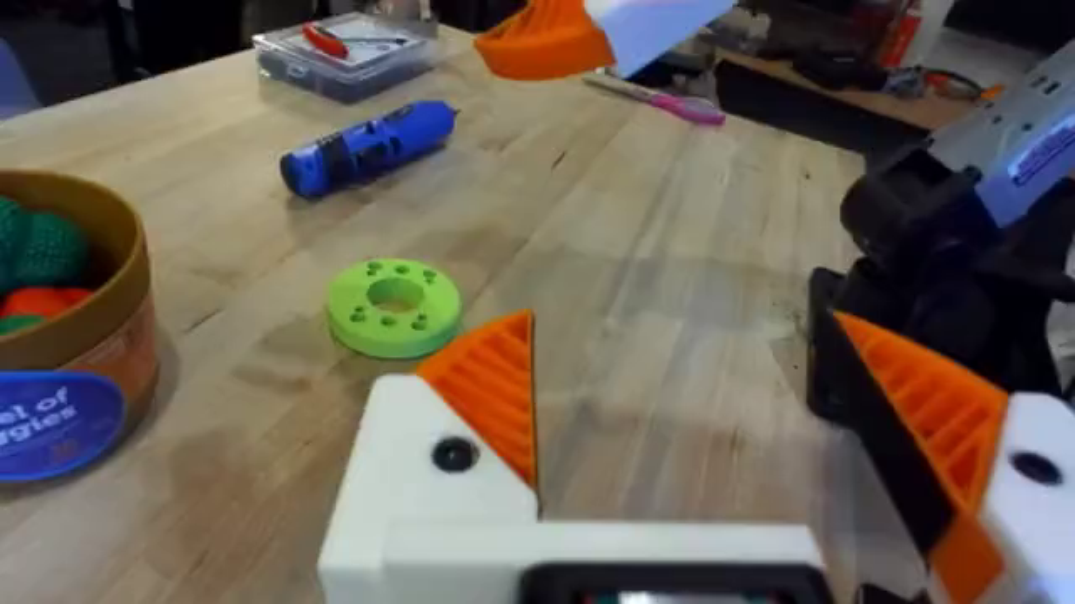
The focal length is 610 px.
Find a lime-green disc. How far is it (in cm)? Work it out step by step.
Location: (393, 296)
Edges: (328, 308), (461, 308)
Apparent size = 461 - 328 = 133 px
True size ≈ 8.5 cm
Distance from the camera = focal length * true size / apparent size = 610 * 8.5 / 133 = 39.0 cm
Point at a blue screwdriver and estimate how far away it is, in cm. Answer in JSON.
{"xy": [356, 153], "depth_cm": 53.2}
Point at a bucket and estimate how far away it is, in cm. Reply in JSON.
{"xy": [76, 359], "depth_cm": 25.1}
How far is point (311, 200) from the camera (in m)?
0.515
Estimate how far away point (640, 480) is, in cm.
35.3
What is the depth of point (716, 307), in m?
0.506
